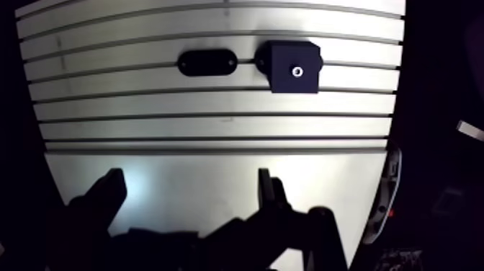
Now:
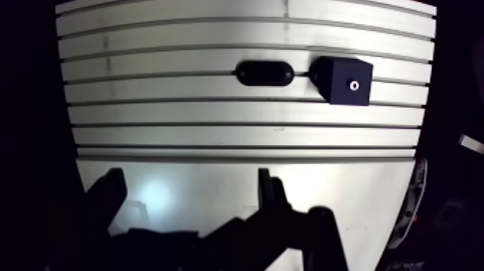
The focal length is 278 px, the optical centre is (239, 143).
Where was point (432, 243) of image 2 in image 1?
[430, 232]
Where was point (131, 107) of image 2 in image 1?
[86, 102]
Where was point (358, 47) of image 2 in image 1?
[310, 29]
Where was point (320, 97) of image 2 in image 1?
[268, 85]
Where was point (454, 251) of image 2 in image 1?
[453, 240]
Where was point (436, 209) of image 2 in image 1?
[434, 197]
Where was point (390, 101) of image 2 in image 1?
[352, 87]
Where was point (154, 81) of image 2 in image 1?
[104, 77]
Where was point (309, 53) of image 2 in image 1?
[254, 38]
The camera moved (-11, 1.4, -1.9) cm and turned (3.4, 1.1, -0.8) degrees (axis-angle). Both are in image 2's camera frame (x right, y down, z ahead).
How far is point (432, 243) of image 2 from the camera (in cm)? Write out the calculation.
Match in image 1: (430, 232)
Lens distortion: too large to triangulate
Estimated depth ≈ 200.1 cm
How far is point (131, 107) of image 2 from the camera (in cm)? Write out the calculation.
Match in image 1: (86, 102)
Lens distortion: too large to triangulate
Estimated depth ≈ 52.7 cm
